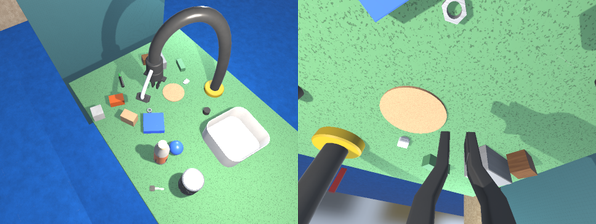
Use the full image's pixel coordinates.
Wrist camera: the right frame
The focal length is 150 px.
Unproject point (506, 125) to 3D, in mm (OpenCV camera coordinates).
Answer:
(98, 23, 245)

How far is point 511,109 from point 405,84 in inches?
6.03

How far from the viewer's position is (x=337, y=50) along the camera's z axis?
17.1cm

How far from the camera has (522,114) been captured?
0.222m

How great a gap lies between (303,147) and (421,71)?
0.370 metres

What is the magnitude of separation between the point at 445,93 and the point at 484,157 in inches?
5.70

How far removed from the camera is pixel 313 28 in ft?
0.508

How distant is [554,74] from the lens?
17.1 centimetres

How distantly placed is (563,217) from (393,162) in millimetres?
486

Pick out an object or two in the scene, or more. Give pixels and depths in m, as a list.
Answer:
- nut [448, 15]: 0.128 m
- plug [403, 142]: 0.287 m
- block [493, 166]: 0.273 m
- cube [521, 164]: 0.280 m
- coaster [413, 109]: 0.227 m

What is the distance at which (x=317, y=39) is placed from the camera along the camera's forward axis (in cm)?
16.3

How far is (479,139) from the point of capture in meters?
0.280

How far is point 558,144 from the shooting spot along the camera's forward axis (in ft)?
0.890

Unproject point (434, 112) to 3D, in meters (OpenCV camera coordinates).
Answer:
(-0.019, 0.001, 0.228)

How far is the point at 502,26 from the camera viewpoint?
140 mm
